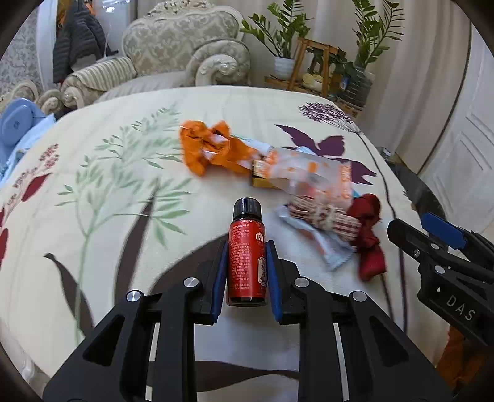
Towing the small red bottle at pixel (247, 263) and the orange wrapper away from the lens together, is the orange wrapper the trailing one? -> no
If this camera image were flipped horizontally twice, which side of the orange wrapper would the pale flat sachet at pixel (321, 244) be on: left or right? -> right
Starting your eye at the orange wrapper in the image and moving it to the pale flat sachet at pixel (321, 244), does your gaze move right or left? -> right
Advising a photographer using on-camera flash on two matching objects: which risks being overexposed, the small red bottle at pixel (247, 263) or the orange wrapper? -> the small red bottle
